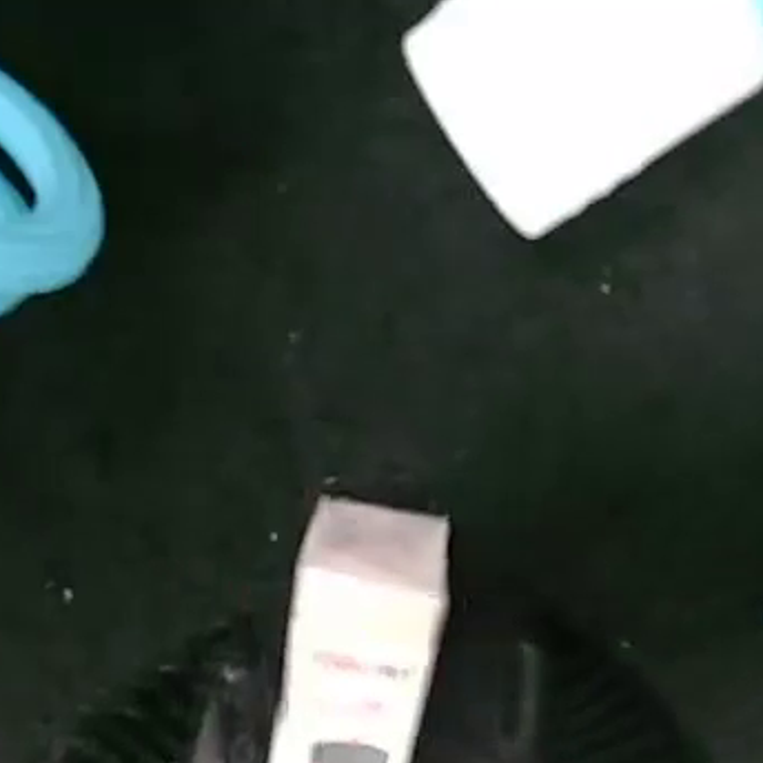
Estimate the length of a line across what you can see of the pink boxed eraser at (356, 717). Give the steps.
Actual size ≈ 1.6 cm
Edges: (283, 704), (416, 728)
Apparent size = sqrt((416 - 283)^2 + (728 - 704)^2) = 135 px
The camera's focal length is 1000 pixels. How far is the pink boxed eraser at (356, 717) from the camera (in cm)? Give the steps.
Distance = focal length * actual size / apparent size = 1000 * 1.6 / 135 = 11.9 cm
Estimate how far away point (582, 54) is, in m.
0.076
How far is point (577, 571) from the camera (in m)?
0.122
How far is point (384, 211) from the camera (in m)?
0.101
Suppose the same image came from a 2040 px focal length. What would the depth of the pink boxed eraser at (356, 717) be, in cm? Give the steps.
Distance = focal length * actual size / apparent size = 2040 * 1.6 / 135 = 24.2 cm
